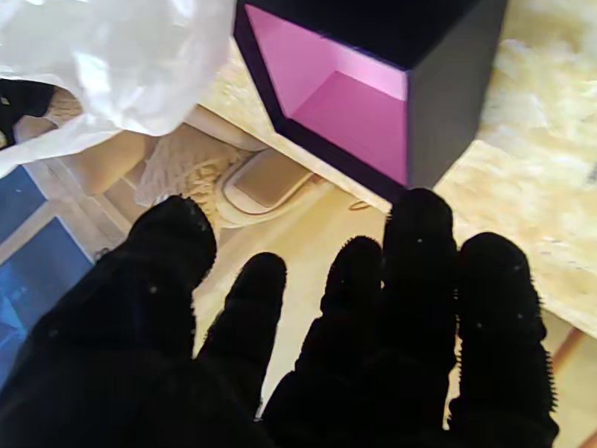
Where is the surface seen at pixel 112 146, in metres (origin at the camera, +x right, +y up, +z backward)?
(-0.362, 0.151, -0.769)

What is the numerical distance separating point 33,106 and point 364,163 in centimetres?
22.4

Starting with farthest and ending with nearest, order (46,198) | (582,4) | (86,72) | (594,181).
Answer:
1. (46,198)
2. (594,181)
3. (86,72)
4. (582,4)

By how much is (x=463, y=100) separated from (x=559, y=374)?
33.8 cm

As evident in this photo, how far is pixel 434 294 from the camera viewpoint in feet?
0.373

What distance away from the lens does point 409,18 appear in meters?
0.170

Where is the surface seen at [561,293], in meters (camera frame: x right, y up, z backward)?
(0.232, -0.061, -0.374)

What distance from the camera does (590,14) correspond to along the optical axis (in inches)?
6.86

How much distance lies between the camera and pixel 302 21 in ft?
0.601

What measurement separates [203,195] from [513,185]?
45.6 cm

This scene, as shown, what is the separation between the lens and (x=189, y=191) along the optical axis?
64.8cm

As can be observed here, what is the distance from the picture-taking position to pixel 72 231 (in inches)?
26.53

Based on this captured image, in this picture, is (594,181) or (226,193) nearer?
(594,181)

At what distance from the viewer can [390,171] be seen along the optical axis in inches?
11.18

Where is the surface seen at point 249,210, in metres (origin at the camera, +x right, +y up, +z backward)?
(-0.074, 0.020, -0.598)

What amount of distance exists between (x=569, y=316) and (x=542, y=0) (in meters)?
0.319

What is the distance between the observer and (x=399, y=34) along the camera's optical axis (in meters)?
0.167

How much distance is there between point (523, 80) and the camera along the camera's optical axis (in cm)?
22.4

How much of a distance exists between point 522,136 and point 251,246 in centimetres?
38.9

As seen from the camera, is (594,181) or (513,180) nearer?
(594,181)

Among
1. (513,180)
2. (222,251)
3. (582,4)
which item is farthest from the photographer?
(222,251)

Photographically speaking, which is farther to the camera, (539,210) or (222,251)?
(222,251)

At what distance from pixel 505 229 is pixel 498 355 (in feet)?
0.903
